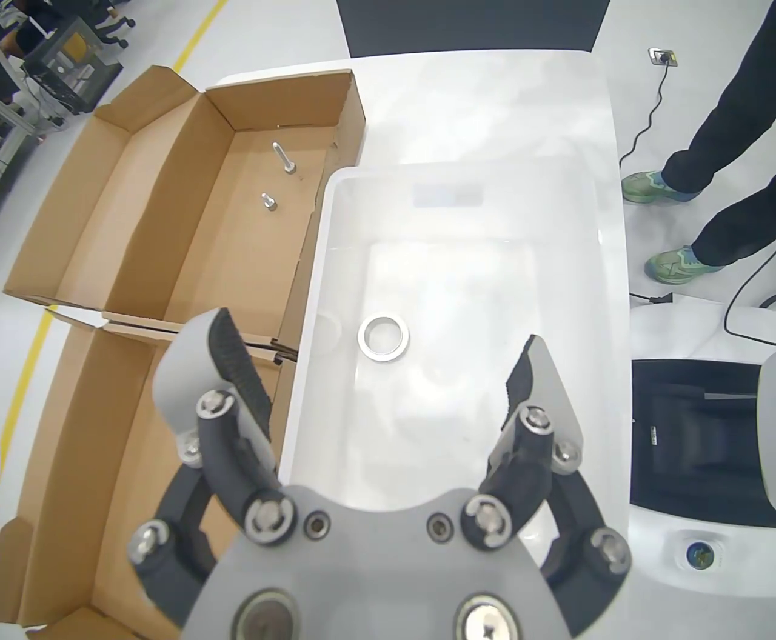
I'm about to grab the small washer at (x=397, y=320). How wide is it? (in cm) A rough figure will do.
5 cm
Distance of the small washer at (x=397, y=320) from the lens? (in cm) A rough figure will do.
28 cm
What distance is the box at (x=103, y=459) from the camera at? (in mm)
296 mm
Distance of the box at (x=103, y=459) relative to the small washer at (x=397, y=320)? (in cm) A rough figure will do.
35 cm
